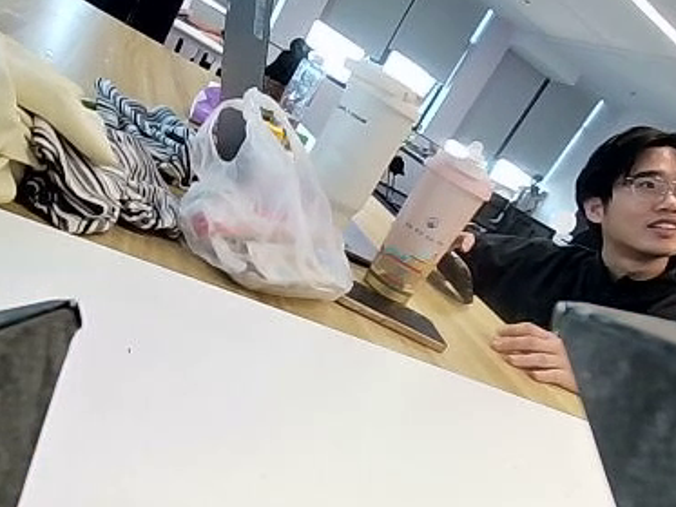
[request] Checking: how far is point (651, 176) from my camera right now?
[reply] 0.951 m
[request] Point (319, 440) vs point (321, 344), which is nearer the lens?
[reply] point (319, 440)
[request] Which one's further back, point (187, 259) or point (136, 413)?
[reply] point (187, 259)
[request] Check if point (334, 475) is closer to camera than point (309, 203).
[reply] yes
